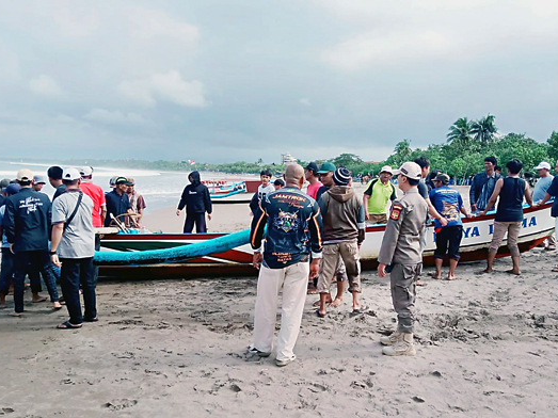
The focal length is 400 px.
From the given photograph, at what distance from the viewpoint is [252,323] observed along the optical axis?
4542 mm

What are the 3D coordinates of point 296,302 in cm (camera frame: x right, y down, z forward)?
(16, 83, 357)

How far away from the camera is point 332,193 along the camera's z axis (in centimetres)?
443

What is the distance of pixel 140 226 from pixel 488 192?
664 centimetres

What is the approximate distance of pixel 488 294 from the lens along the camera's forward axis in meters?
5.23

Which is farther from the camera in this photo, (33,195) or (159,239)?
(159,239)

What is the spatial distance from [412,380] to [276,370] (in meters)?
1.12

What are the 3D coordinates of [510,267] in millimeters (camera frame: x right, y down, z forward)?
(3959, 995, 6638)

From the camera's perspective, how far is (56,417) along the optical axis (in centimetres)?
282

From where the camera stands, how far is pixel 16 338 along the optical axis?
431cm

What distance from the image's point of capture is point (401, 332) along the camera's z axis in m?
3.70

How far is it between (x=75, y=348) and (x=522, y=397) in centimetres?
392

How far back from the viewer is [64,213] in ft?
14.1

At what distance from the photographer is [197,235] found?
20.6 ft

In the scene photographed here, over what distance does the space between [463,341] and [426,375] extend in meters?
0.89

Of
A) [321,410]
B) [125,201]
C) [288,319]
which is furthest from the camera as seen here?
[125,201]

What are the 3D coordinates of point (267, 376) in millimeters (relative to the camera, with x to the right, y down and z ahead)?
(-92, 1375, 3313)

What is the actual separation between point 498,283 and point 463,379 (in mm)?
3096

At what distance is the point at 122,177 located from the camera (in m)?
7.40

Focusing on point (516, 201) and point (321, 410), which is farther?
point (516, 201)

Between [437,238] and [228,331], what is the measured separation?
3.54 m

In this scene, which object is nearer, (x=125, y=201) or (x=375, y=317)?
(x=375, y=317)

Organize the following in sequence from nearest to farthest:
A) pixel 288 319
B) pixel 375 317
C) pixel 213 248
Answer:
pixel 288 319 → pixel 375 317 → pixel 213 248
